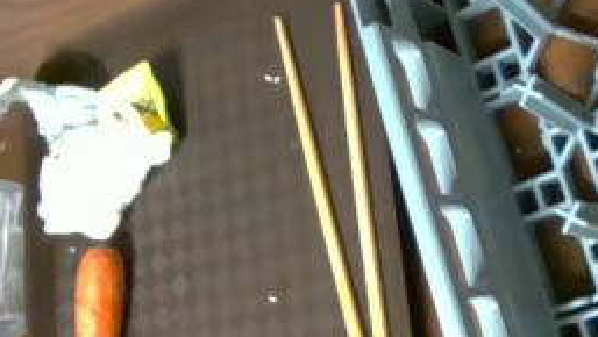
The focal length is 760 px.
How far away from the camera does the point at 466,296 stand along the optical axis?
0.944 feet

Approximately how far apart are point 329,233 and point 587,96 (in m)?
0.162

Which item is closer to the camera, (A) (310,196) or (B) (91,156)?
(A) (310,196)

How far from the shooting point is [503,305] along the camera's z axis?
306 millimetres

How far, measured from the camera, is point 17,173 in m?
0.611

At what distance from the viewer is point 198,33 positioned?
514 mm

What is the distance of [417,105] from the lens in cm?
32.2

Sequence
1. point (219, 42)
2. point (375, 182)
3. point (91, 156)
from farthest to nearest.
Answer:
point (91, 156) → point (219, 42) → point (375, 182)

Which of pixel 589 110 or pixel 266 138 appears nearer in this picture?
pixel 589 110

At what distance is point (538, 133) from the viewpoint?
0.358m

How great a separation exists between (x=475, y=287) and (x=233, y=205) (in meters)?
0.213

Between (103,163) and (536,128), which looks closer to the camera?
(536,128)

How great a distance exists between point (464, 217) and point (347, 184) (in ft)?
0.415

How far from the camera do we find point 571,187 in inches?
13.41

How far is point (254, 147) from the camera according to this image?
1.554 ft

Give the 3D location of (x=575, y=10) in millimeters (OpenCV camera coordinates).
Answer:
(137, -78, 356)

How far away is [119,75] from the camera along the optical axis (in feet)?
1.744

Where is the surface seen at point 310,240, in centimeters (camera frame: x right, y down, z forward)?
(0.8, 4.1, 44.0)

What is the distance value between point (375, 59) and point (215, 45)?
21.2cm

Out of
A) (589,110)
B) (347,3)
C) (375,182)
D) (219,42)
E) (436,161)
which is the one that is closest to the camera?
(436,161)

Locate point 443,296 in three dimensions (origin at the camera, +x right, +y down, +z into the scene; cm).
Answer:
(5.5, 4.8, 28.4)

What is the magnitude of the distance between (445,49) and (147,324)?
0.273 metres

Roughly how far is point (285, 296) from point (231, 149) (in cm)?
10.0
